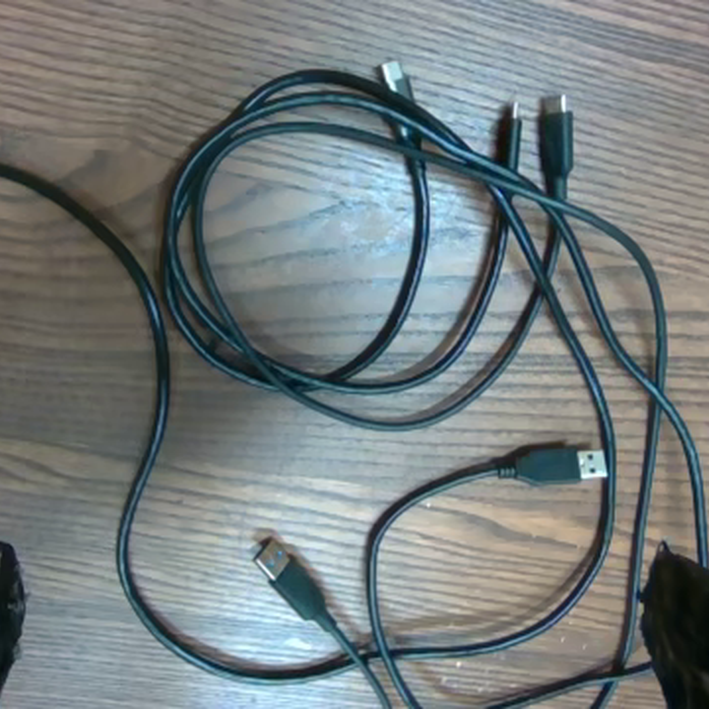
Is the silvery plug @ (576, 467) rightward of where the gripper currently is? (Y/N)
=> Y
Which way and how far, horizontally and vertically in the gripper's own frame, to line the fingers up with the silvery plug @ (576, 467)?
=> 10.5 centimetres right, 10.0 centimetres down
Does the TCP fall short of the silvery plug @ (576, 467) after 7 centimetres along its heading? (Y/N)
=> Y
